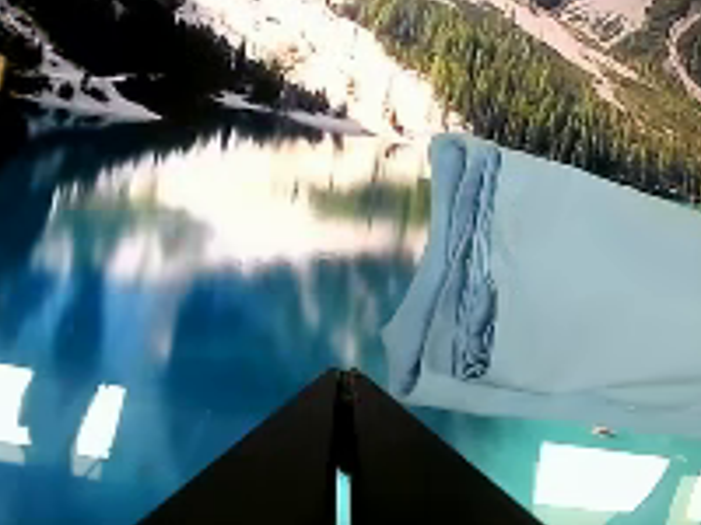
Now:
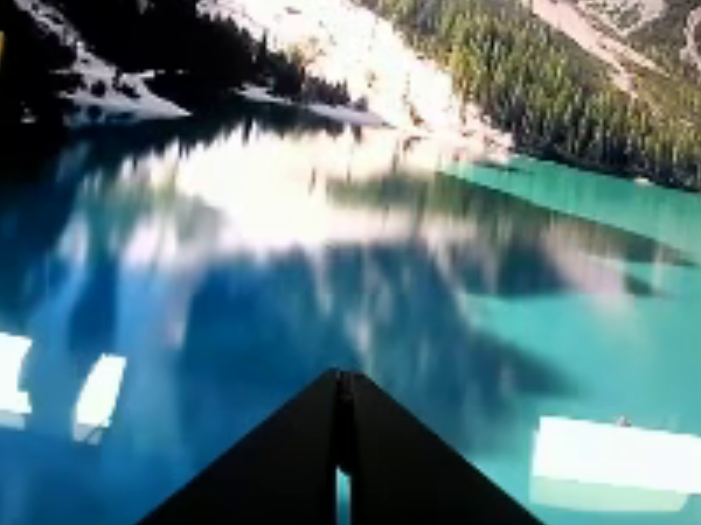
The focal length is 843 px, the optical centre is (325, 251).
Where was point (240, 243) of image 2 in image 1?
[225, 254]
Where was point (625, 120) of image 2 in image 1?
[609, 129]
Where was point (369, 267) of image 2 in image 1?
[355, 278]
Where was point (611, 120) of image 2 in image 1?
[594, 129]
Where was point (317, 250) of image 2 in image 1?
[302, 260]
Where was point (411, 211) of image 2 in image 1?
[395, 220]
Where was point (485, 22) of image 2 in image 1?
[467, 32]
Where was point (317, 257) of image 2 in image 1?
[302, 267]
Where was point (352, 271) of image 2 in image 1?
[337, 282]
